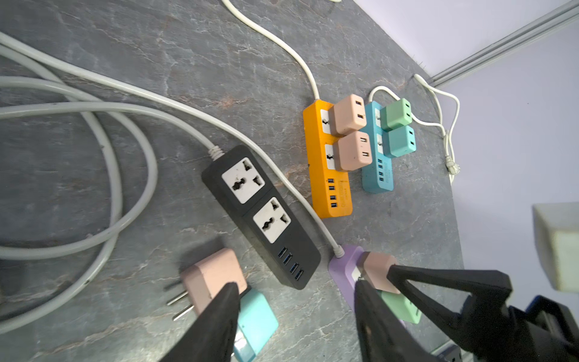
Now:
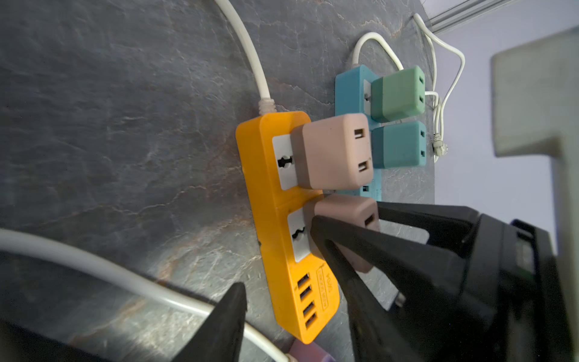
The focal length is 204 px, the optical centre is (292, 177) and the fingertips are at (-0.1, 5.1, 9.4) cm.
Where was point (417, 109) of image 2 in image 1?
[406, 120]
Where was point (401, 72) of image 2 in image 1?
[396, 102]
